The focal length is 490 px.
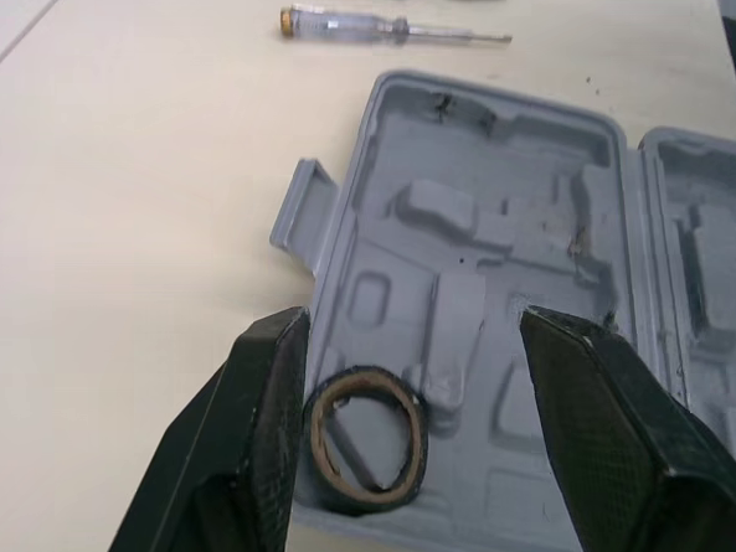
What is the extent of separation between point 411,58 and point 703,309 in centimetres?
18.9

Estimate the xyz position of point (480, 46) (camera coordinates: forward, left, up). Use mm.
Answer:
(279, -66, 134)

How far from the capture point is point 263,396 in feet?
0.218

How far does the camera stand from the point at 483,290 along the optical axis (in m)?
0.181

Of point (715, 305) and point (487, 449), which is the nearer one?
point (487, 449)

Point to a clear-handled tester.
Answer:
[397, 25]

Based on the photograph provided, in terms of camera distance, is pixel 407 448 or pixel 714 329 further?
pixel 714 329

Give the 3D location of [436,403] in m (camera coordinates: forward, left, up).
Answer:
(0.163, -0.023, -0.043)

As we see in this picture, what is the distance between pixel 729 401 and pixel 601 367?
0.151 m

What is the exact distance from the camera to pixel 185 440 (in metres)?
0.063

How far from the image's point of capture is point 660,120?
0.259 m

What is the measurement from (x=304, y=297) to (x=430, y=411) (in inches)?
2.54

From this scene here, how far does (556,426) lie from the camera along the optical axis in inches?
3.26

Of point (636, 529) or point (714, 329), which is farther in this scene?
point (714, 329)

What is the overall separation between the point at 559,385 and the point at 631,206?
15.5cm

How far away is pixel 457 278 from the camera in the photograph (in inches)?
7.21

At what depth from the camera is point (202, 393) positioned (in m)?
0.068

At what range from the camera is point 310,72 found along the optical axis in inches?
10.02
